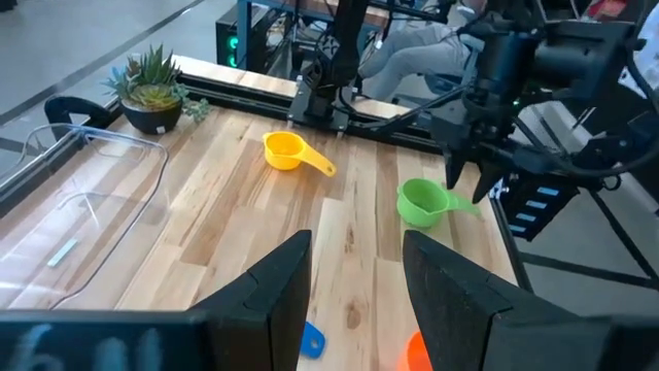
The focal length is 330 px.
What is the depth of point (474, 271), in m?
0.076
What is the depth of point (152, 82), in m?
0.585
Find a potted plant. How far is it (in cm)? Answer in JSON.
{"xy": [154, 101], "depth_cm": 55.8}
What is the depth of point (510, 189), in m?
0.761
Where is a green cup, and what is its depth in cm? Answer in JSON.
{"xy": [426, 200], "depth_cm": 57.1}
